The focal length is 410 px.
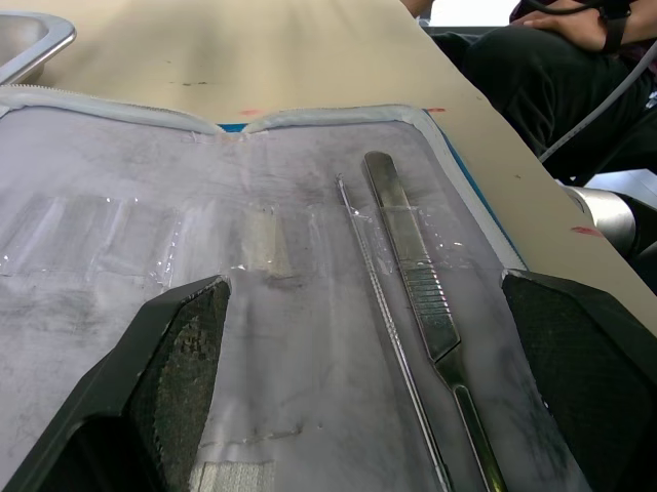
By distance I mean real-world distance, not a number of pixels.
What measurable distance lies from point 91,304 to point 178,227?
3.5 centimetres

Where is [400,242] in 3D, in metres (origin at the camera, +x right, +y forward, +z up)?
(0.022, 0.124, 0.001)

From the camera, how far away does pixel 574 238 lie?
0.453ft

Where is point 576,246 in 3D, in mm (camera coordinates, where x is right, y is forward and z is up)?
(83, 135, -1)

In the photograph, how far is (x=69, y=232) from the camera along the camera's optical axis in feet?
0.410

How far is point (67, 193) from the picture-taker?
0.138m

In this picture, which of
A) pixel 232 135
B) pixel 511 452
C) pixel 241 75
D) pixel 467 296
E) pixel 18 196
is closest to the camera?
pixel 511 452

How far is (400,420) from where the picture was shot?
85mm

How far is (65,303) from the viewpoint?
10.5 cm

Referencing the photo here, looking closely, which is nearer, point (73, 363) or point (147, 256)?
point (73, 363)

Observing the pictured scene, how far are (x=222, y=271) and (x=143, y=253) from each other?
0.026 metres

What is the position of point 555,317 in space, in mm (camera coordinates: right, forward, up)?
(44, 77, -14)

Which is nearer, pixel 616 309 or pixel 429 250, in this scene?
pixel 616 309

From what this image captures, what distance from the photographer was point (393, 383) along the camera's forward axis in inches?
3.58

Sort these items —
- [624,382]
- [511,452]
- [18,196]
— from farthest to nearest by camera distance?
[18,196] → [511,452] → [624,382]

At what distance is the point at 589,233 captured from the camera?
140mm

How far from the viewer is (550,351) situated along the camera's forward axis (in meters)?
0.079

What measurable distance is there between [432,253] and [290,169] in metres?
0.065

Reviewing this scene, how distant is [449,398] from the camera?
0.089 meters

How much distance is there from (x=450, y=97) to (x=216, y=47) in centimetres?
15.9

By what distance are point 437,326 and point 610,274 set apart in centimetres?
6.7

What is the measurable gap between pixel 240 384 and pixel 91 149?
0.121 metres

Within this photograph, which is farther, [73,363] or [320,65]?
[320,65]
